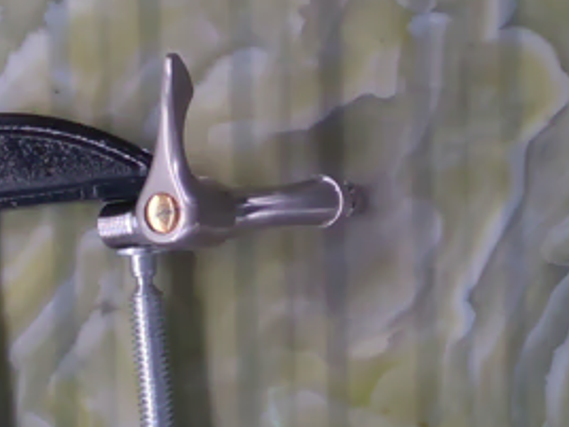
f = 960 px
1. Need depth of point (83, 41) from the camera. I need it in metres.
Around 0.431 metres
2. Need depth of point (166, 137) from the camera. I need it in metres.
Around 0.354 metres
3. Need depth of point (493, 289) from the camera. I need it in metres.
Around 0.421 metres
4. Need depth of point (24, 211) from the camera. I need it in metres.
Around 0.431 metres
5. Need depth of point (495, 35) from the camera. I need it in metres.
Around 0.424 metres
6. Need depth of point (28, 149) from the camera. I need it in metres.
Around 0.414 metres
